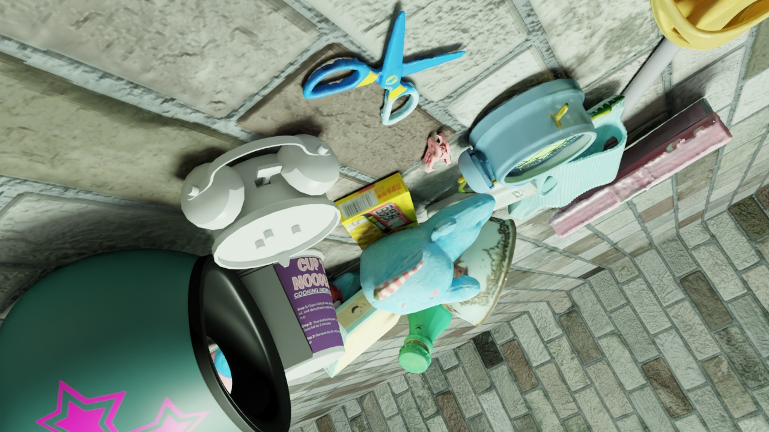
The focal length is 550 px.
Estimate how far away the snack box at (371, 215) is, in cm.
61.9
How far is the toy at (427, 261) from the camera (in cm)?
61.9
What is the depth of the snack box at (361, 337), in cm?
80.4
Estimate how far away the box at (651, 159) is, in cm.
74.3
